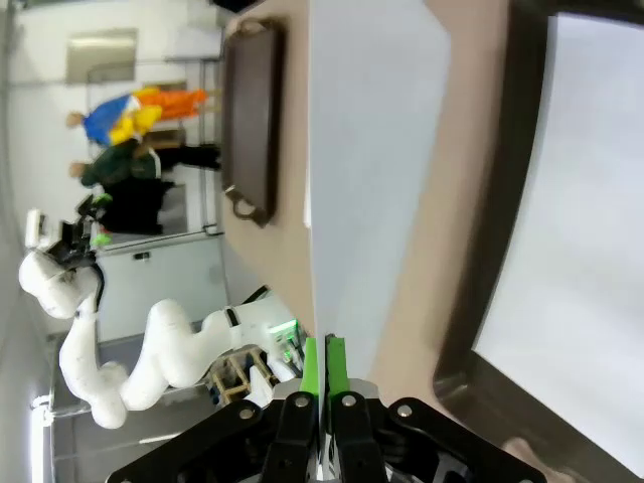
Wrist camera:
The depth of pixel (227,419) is 9.4 cm.
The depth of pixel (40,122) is 299.1 cm.
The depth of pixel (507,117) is 22.9 cm.
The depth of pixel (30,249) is 56.0 cm.
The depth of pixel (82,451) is 271.8 cm.
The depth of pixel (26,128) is 292.6 cm.
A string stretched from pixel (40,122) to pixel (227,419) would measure 454.9 cm.
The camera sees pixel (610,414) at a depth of 19.2 cm.
